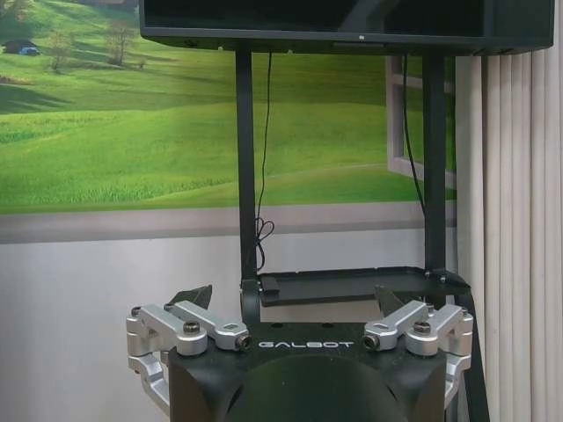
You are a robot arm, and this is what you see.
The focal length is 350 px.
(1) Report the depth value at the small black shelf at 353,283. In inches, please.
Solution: 33.4 inches
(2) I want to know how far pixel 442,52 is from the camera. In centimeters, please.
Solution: 85.3 centimeters
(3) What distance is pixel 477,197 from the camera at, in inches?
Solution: 36.7 inches
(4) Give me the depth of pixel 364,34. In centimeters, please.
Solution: 78.0 centimeters
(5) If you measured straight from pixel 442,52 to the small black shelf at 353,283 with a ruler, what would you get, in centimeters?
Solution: 61.8 centimeters
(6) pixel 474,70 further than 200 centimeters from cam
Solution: no
